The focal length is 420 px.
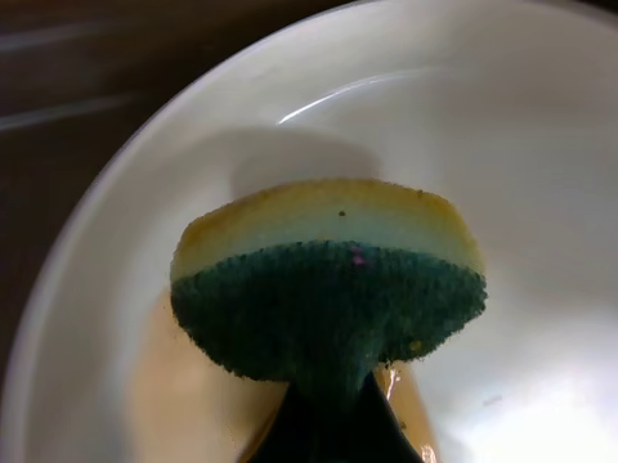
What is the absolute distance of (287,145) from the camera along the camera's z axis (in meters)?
0.101

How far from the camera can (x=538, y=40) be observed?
10.1cm

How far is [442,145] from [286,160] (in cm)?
4.0

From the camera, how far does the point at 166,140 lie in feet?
0.319

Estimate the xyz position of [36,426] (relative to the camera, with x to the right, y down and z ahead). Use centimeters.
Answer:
(-6.1, 4.4, 9.7)

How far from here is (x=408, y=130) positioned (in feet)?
0.342

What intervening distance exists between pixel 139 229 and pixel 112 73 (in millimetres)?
39

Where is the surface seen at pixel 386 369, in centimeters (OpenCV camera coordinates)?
(1.9, 3.4, 10.3)

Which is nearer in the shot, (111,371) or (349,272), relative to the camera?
(349,272)

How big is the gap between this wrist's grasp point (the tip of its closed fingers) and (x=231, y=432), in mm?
31

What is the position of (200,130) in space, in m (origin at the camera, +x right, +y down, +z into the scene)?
(-0.025, -0.023, 0.098)

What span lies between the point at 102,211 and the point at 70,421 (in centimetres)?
4.9

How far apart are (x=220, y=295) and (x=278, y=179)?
0.120 ft

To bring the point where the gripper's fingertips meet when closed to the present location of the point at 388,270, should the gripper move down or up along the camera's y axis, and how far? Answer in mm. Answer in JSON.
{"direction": "up", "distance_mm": 28}

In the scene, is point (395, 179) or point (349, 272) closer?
point (349, 272)

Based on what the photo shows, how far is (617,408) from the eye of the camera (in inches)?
4.22

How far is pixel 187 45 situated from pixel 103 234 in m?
0.050

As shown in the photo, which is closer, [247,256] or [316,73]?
[247,256]

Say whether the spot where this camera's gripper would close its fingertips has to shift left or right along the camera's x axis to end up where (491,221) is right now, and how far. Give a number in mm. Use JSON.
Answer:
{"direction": "right", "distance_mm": 42}

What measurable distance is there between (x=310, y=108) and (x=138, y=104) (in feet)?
0.137

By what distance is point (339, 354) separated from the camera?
7.5cm

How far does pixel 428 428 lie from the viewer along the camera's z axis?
104 millimetres

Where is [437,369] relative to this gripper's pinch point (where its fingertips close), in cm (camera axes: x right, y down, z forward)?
(2.7, 0.1, 0.9)

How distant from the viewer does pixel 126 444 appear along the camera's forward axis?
10.1 centimetres

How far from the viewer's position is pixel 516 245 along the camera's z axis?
0.106m
